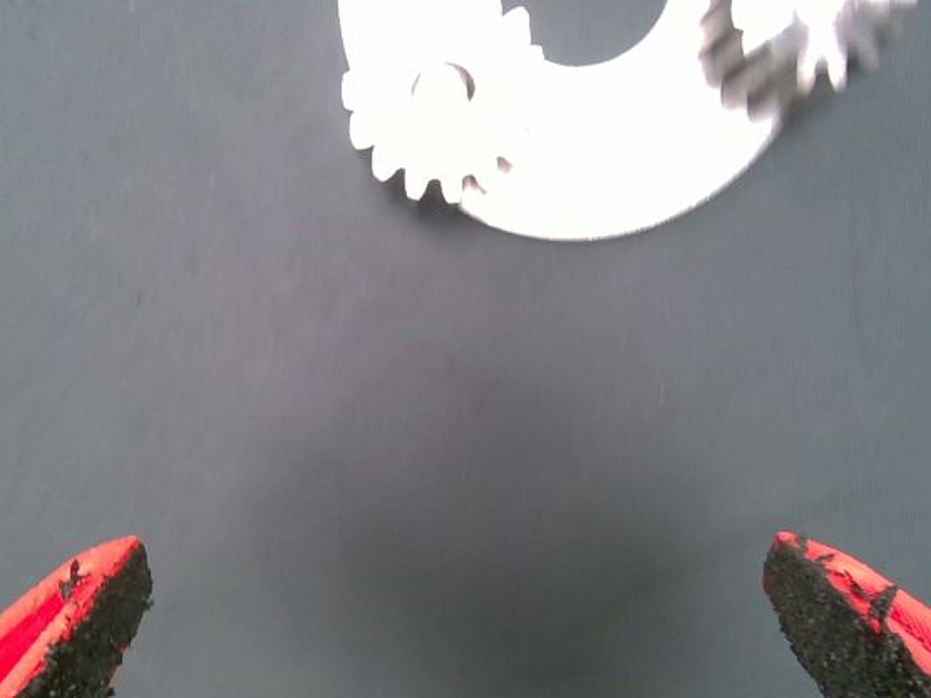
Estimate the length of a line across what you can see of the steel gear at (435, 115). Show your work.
True size ≈ 5.5 cm
Endpoints: (372, 163), (531, 44)
Size in pixels = √((531 − 372)² + (163 − 44)²) = 199 px
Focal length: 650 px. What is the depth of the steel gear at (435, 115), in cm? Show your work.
Distance from the camera = focal length × true size / size in pixels = 650 × 5.5 / 199 = 18.0 cm
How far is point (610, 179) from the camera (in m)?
0.18
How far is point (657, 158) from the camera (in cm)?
18.2
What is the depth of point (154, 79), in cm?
19.3
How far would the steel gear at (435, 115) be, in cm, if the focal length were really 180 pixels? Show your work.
Distance from the camera = focal length × true size / size in pixels = 180 × 5.5 / 199 = 5.0 cm
